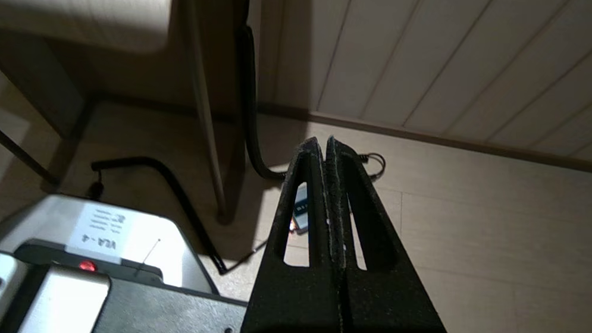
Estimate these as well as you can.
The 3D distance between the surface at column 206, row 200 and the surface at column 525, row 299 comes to 89 centimetres.
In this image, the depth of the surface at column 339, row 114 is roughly 113 centimetres.
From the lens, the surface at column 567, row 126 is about 100 centimetres away.
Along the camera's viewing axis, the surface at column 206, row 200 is 105 centimetres out.
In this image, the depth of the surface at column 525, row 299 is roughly 102 centimetres.
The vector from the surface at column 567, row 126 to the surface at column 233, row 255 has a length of 93 centimetres.
